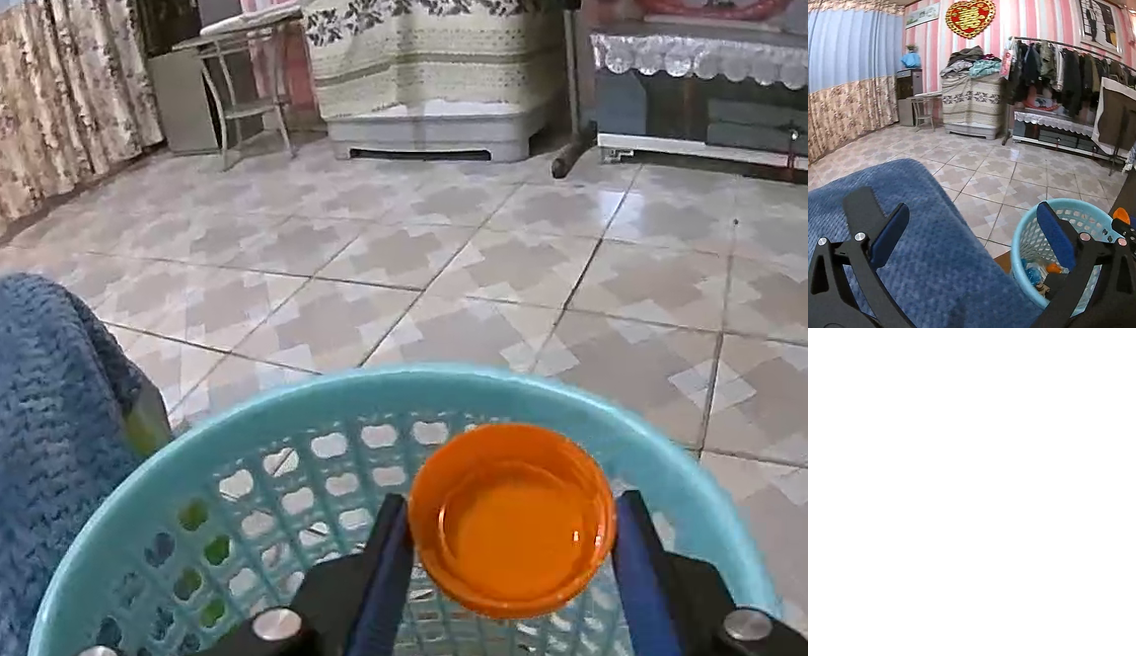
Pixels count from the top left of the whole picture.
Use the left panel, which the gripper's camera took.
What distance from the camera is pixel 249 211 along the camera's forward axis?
6.282ft

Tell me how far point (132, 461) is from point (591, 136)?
1872mm

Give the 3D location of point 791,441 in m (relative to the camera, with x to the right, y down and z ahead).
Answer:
(0.566, 0.169, 0.779)

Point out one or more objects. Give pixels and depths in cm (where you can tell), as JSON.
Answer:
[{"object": "light blue mesh trash basket", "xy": [123, 592]}, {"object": "covered chest", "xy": [427, 16], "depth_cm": 169.9}, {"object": "orange plastic lid", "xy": [513, 521], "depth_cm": 11.2}]

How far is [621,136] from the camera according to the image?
1.723 metres

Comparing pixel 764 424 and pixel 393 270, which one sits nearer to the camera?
pixel 764 424

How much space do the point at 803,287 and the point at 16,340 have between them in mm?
1296

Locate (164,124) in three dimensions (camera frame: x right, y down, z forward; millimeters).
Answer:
(-1173, -960, 2734)

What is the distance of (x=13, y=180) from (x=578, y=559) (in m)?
2.911

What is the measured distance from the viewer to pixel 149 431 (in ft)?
1.712

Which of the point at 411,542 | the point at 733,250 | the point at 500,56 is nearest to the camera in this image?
the point at 411,542

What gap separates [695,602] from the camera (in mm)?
74

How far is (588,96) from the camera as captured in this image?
6.096ft

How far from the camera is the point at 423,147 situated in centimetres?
197.4

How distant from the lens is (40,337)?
405mm

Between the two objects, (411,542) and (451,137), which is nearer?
(411,542)

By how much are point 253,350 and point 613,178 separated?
3.576 feet

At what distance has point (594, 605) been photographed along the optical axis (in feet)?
0.874
